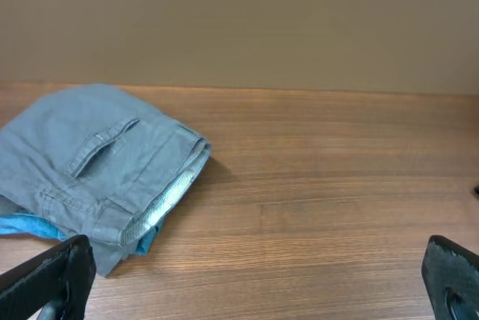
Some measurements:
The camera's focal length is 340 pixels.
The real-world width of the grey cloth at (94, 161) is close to 9.8 inches.
